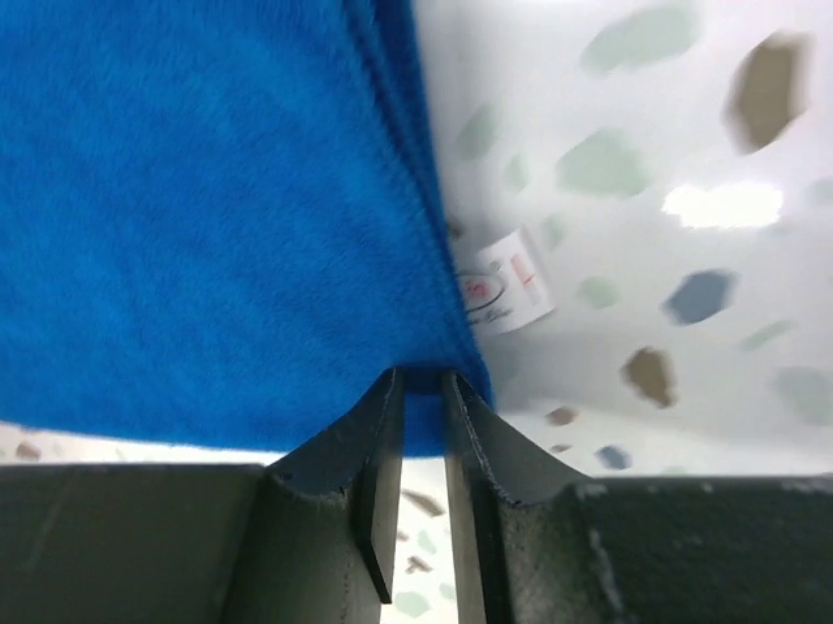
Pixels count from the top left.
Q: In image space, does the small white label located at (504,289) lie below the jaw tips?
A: No.
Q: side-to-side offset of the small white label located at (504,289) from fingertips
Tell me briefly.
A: 0.9 inches right, more or less.
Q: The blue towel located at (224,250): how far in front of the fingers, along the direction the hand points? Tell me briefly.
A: Still 1.4 inches.
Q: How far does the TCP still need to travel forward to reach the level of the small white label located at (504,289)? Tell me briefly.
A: 0.6 inches ahead.
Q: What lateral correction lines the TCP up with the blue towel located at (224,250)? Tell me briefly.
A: Roughly 2.4 inches left for the blue towel located at (224,250).
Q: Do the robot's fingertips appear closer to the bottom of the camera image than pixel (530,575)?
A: No.
